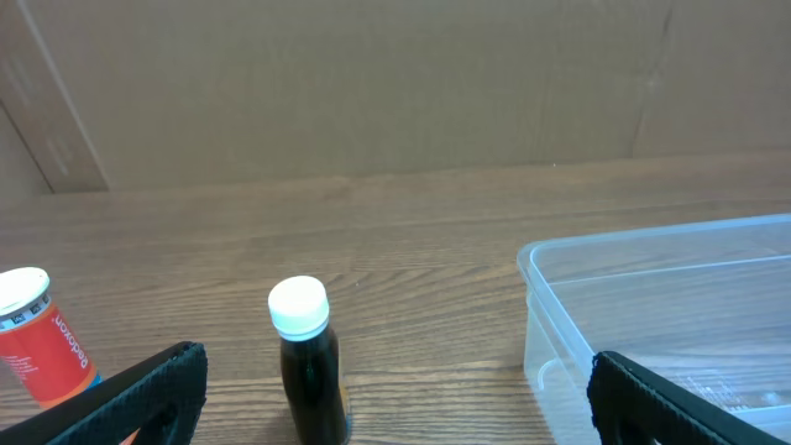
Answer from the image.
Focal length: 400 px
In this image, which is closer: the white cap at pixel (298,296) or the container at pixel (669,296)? The white cap.
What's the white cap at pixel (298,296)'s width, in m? Around 0.028 m.
